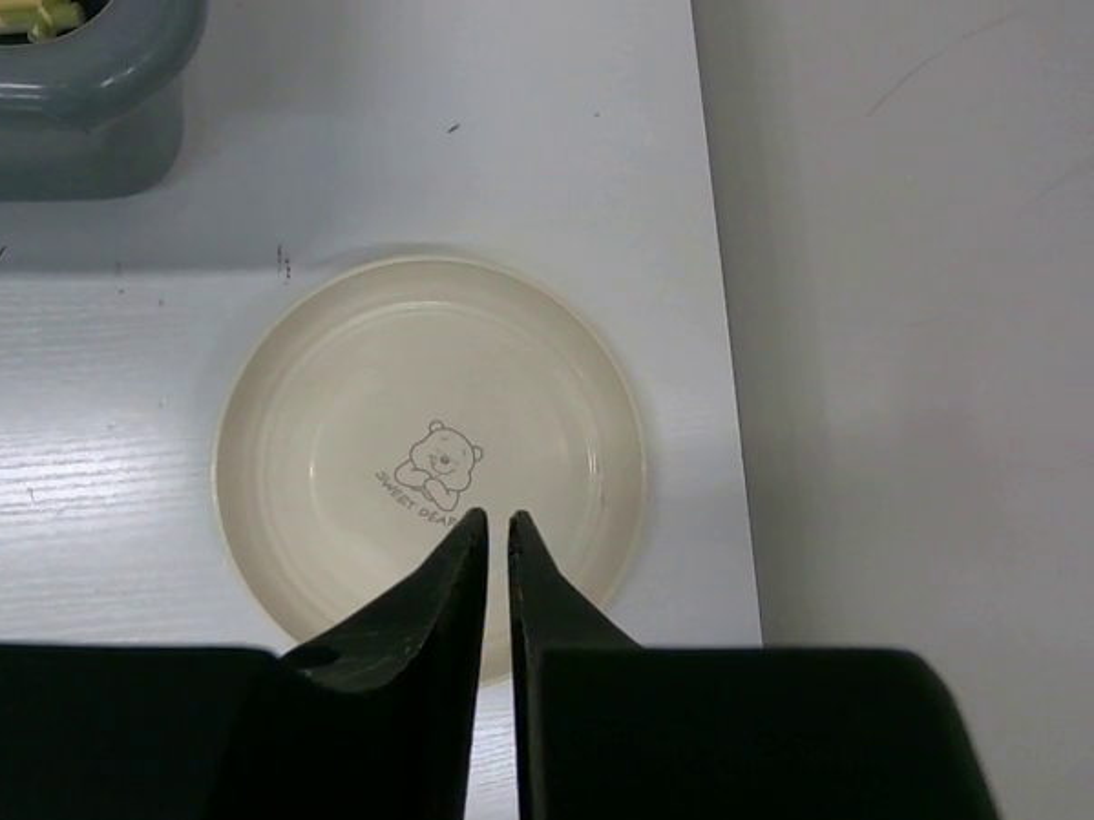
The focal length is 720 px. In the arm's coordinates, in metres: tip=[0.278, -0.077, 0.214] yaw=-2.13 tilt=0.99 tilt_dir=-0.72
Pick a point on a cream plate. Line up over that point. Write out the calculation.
Cream plate: pixel (426, 448)
Spot straight below the gripper: (412, 512)
Error right in the picture ≈ 0.006 m
Error up in the picture ≈ 0.031 m
Picture right, in the arm's axes = (cos(yaw), sin(yaw)) = (cos(-2.13), sin(-2.13)) = (-0.531, -0.848)
Picture up, in the arm's axes = (-sin(yaw), cos(yaw)) = (0.848, -0.531)
Move = error right * picture right + error up * picture up = 0.006 * (-0.531, -0.848) + 0.031 * (0.848, -0.531) = (0.023, -0.022) m
Goal = tip + move = (0.278, -0.077) + (0.023, -0.022) = (0.301, -0.099) m
Distance to move = sqrt(0.023^2 + (-0.022)^2) = 0.032 m
Lined up before moving (within 0.02 m)? 0.032 >= 0.02, so no
